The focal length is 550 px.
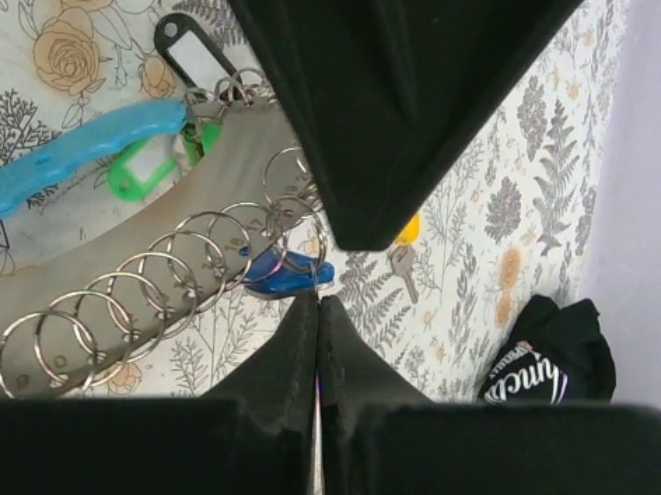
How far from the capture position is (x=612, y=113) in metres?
0.622

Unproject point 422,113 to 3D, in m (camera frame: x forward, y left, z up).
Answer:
(0.096, -0.016, 0.023)

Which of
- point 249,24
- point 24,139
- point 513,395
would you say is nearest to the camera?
point 249,24

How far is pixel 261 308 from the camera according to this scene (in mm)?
311

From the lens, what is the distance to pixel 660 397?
0.607 meters

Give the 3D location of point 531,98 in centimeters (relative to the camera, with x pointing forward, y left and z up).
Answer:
(48.3, -17.8, 13.2)

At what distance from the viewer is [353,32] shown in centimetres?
9.1

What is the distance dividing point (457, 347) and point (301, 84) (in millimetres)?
402

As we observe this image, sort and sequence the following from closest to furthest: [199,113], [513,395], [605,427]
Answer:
[605,427] → [199,113] → [513,395]

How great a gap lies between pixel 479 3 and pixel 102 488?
0.263ft

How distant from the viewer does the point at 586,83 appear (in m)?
0.557

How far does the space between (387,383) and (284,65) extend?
0.189ft

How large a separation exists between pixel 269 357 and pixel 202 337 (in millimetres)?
201

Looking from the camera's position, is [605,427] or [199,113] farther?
[199,113]

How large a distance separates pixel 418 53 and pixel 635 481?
0.074 m

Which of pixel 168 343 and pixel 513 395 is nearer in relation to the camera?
pixel 168 343

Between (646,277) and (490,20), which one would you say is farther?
(646,277)

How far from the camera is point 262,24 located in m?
0.093

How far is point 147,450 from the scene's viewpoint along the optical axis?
0.033 meters

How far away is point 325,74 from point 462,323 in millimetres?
400

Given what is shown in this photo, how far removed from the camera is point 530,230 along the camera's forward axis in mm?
526

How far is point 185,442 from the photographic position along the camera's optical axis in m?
0.033

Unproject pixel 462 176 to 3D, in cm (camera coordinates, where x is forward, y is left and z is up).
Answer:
(43.0, -10.3, 5.5)
